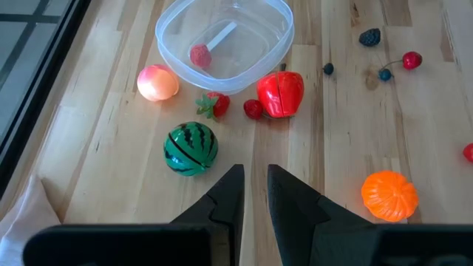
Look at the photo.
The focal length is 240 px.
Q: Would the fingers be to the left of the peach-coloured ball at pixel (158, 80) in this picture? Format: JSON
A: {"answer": false}
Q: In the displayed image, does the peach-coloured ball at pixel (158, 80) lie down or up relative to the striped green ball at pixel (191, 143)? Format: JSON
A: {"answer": "up"}
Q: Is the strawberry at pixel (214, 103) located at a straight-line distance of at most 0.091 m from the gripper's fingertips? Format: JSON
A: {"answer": false}
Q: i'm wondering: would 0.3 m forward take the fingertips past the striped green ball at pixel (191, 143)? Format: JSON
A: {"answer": true}
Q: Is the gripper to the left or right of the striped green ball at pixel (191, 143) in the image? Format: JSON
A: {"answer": "right"}
